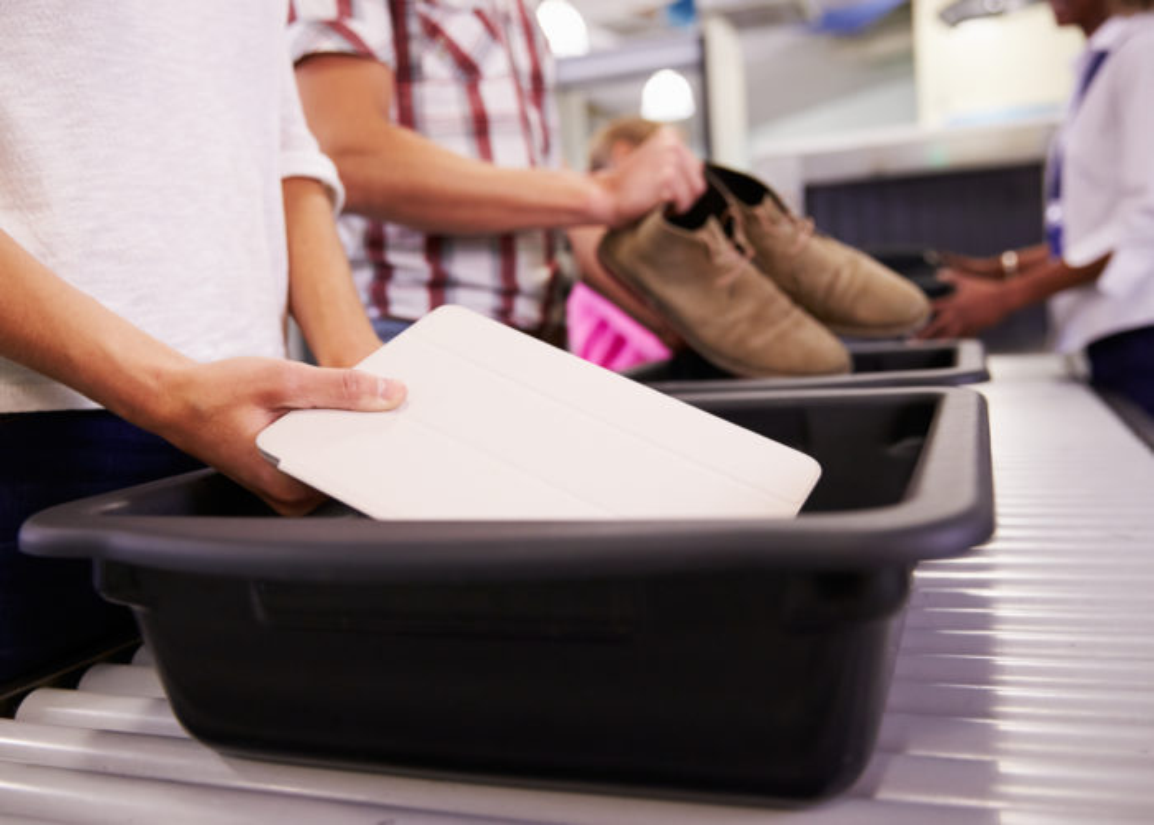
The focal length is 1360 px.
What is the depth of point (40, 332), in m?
0.770
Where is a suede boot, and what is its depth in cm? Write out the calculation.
Pixel: (719, 292)
Edges: (610, 230), (844, 372)
Size in the image = √((844 − 610)² + (372 − 230)²) = 274 px
Physical size ≈ 24.1 cm
Distance from the camera = focal length × physical size / size in the image = 1360 × 24.1 / 274 = 119.6 cm
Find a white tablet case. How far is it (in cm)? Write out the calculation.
Pixel: (530, 441)
Edges: (262, 431), (816, 471)
Size in the image = √((816 − 262)² + (471 − 431)²) = 555 px
Physical size ≈ 29.8 cm
Distance from the camera = focal length × physical size / size in the image = 1360 × 29.8 / 555 = 73.0 cm
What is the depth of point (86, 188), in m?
0.840
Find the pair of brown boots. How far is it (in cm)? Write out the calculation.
Pixel: (759, 281)
Edges: (604, 238), (917, 327)
Size in the image = √((917 − 604)² + (327 − 238)²) = 325 px
Physical size ≈ 29.1 cm
Distance from the camera = focal length × physical size / size in the image = 1360 × 29.1 / 325 = 121.8 cm
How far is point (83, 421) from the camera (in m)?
0.854
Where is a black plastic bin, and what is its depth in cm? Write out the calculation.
Pixel: (556, 612)
Edges: (35, 553), (991, 527)
Size in the image = √((991 − 35)² + (553 − 527)²) = 956 px
Physical size ≈ 45.3 cm
Distance from the camera = focal length × physical size / size in the image = 1360 × 45.3 / 956 = 64.4 cm
